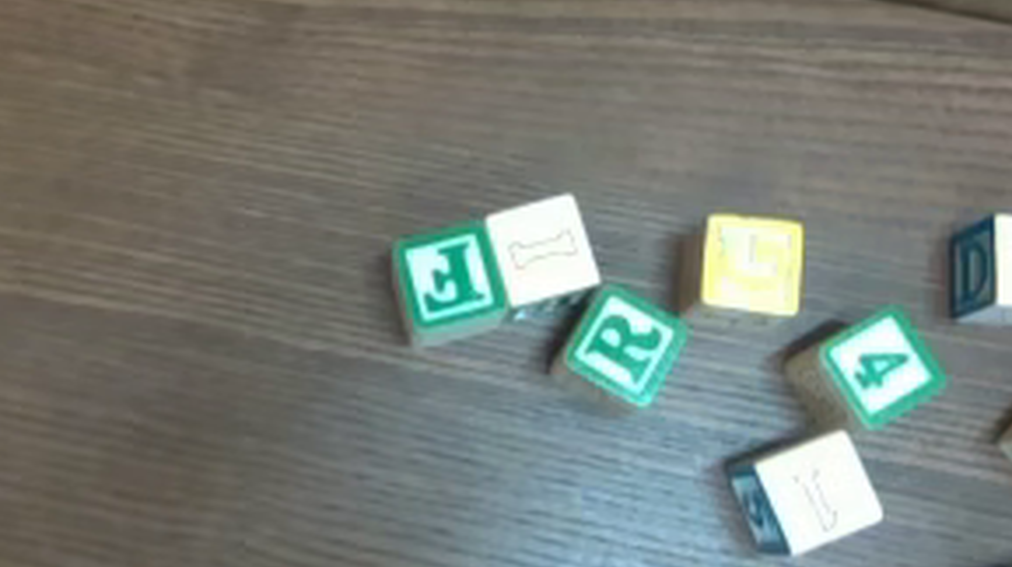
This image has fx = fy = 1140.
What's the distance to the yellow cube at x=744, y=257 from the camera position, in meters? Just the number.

0.356

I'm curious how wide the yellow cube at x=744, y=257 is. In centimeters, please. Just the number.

3.5

